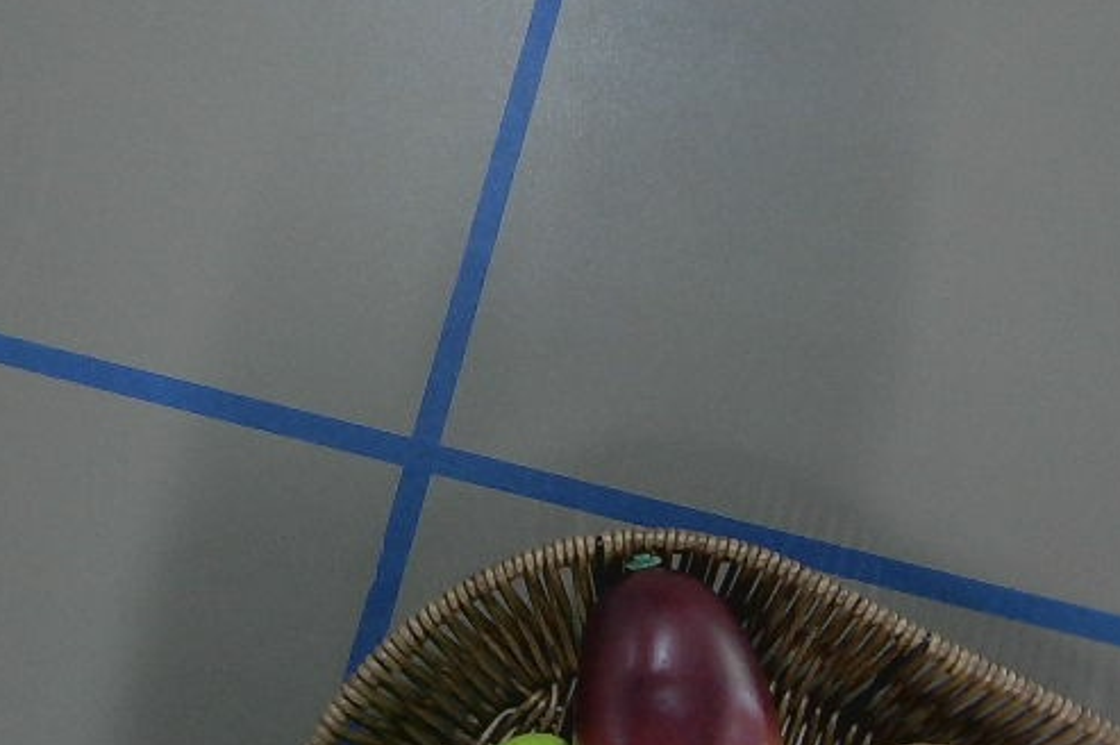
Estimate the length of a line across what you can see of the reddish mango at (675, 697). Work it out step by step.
True size: about 5.4 cm
Edges: (578, 697), (771, 697)
Apparent size = 771 - 578 = 193 px
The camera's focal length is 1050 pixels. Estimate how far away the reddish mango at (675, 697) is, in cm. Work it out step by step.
Depth = focal length * true size / apparent size = 1050 * 5.4 / 193 = 29.4 cm
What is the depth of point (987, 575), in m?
0.36
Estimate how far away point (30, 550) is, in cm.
35.7
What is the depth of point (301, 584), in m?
0.36
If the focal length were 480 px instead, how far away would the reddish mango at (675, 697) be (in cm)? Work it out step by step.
Depth = focal length * true size / apparent size = 480 * 5.4 / 193 = 13.4 cm
